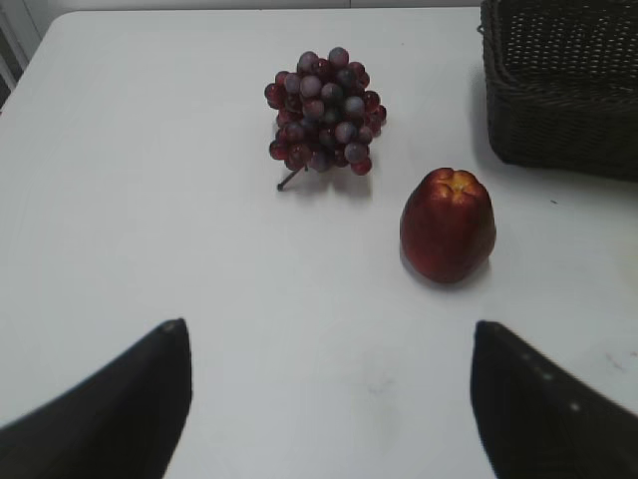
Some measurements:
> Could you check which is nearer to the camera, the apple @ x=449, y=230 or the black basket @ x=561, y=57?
Pretty sure it's the apple.
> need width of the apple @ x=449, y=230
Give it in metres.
roughly 0.077 m
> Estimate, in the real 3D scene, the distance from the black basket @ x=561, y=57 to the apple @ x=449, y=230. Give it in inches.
My estimate is 12.6 in.
